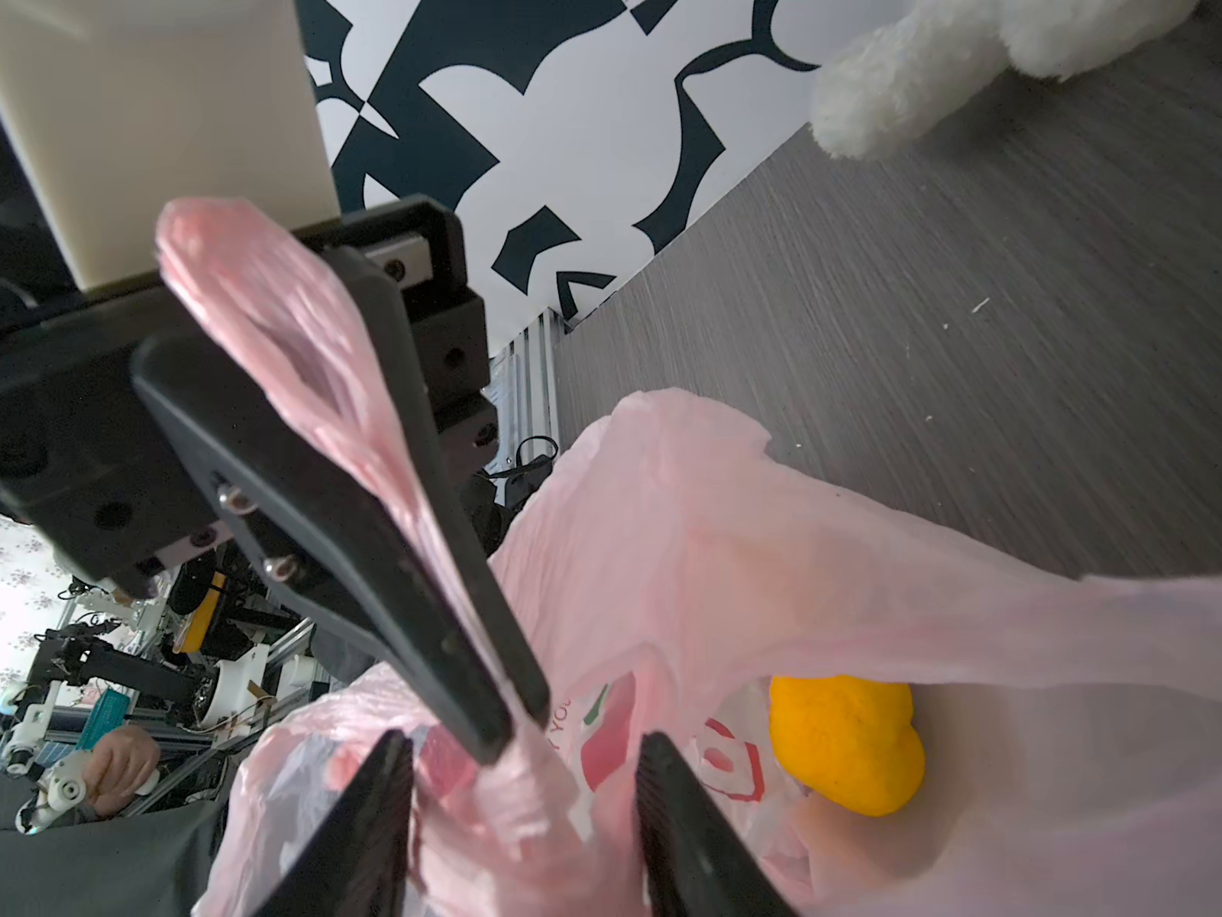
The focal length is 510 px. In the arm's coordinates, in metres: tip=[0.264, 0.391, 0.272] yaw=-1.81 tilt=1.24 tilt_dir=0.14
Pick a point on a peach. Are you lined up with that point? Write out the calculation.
Peach: pixel (842, 741)
Spot straight below the gripper: (923, 815)
Gap right in the image ≈ -0.009 m
Gap up in the image ≈ 0.023 m
Image right, in the arm's axes = (cos(yaw), sin(yaw)) = (cos(-1.81), sin(-1.81)) = (-0.237, -0.972)
Image up, in the arm's axes = (-sin(yaw), cos(yaw)) = (0.972, -0.237)
Move = gap right × image right + gap up × image up = -0.009 × (-0.237, -0.972) + 0.023 × (0.972, -0.237) = (0.024, 0.003) m
Target = tip + move = (0.264, 0.391) + (0.024, 0.003) = (0.288, 0.394) m
Distance to move = √(0.024² + 0.003²) = 0.024 m
Lined up (within 0.02 m)? 0.024 ≥ 0.02, so no
